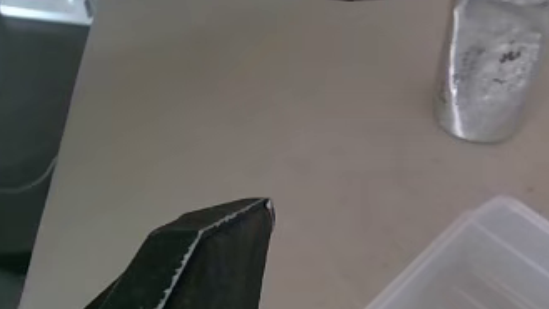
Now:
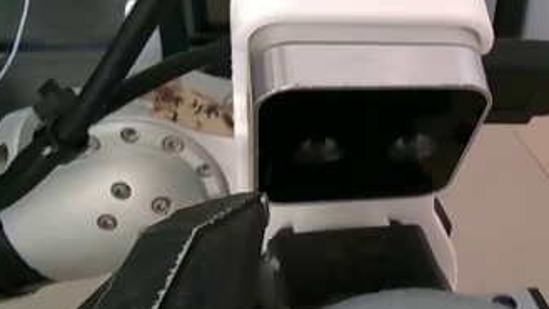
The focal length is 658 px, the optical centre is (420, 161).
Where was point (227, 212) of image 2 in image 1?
on the gripper
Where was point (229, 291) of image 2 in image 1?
on the gripper
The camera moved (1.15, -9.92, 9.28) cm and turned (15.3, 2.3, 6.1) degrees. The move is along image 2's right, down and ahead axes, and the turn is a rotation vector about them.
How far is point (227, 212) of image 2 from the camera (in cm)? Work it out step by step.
Match in image 1: it moves with the camera, so can't triangulate
Depth ≈ 8.2 cm
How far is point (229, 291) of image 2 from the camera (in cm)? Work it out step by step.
Match in image 1: it moves with the camera, so can't triangulate
Depth ≈ 7.7 cm
